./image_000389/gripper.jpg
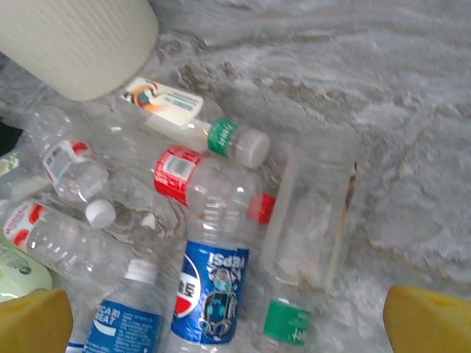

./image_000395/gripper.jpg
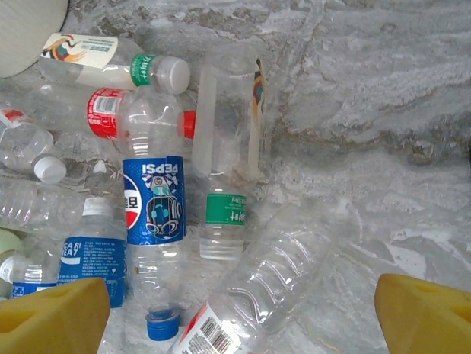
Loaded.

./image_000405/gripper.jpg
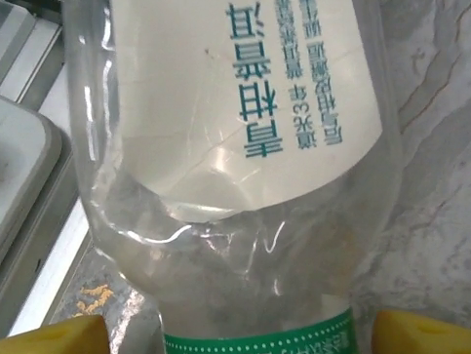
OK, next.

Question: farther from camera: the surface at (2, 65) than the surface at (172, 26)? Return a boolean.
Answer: True

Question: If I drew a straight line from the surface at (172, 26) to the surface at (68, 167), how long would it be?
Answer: About 2.8 inches, straight-line.

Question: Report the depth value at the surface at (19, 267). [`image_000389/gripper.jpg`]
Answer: Approximately 14.2 inches.

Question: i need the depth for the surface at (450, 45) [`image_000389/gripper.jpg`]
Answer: I'd estimate 14.6 inches.

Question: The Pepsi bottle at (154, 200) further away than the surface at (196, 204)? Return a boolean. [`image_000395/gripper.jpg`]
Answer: False

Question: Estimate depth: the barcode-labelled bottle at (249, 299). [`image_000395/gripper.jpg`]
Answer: Its depth is about 9.4 inches.

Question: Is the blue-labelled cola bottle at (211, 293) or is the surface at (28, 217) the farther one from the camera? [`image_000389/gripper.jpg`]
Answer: The more distant is the surface at (28, 217).

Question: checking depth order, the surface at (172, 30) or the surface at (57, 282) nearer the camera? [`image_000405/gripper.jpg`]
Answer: The surface at (172, 30) sits closer.

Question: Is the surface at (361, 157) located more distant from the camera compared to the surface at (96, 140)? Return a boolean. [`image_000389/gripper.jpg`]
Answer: False

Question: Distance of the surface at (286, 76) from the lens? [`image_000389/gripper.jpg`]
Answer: The camera is 16.8 inches from the surface at (286, 76).

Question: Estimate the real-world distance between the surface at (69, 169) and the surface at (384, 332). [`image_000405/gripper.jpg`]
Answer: It comes to 4.1 inches.

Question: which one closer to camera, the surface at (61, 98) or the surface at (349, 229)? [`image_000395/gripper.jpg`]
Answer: It looks like the surface at (349, 229) is nearer.

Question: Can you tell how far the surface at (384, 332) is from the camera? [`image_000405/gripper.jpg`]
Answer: I'd estimate 3.4 inches.

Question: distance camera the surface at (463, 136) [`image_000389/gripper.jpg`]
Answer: It's roughly 12.7 inches from the lens.

